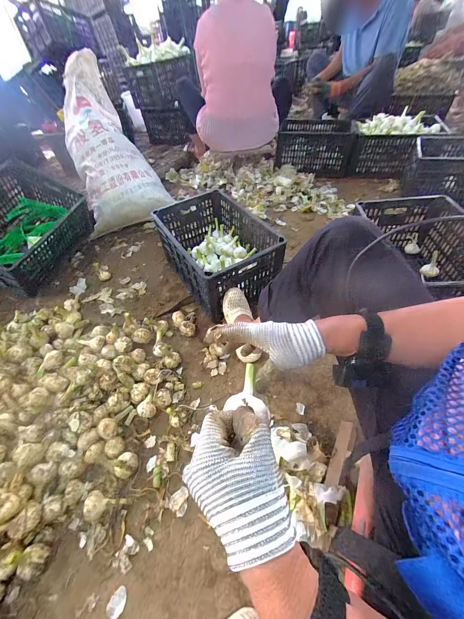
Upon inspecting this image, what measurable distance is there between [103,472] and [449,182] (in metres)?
1.649

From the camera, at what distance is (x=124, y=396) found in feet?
2.091

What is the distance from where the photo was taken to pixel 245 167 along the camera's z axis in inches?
52.16

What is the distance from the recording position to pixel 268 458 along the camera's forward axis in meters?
0.195

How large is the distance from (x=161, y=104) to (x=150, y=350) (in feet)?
5.274

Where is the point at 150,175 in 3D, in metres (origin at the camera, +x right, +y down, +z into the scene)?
(-0.379, -0.621, 1.104)

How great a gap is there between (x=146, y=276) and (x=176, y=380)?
47.3 centimetres

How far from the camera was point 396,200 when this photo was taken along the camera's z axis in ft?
2.612

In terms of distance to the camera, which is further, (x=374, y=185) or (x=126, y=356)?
(x=374, y=185)

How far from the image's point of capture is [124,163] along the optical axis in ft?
3.410

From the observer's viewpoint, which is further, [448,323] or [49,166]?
[49,166]

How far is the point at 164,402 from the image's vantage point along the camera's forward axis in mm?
631

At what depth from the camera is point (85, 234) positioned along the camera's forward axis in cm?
108.8

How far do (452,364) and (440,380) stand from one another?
2.5 centimetres

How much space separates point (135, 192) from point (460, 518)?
1.247 meters

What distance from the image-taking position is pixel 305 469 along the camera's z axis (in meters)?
0.522

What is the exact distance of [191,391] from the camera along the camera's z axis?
0.675 meters

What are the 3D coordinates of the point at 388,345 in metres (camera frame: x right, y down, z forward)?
(0.201, 0.047, 0.305)

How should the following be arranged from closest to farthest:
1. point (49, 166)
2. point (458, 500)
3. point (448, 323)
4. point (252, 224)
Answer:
point (458, 500) → point (448, 323) → point (252, 224) → point (49, 166)

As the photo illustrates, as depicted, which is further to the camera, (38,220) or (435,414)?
(38,220)

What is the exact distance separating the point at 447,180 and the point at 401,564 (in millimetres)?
1407

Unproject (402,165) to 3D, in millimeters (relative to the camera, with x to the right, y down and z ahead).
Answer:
(903, -762, 1258)

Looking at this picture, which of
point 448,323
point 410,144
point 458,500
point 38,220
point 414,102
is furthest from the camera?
point 414,102
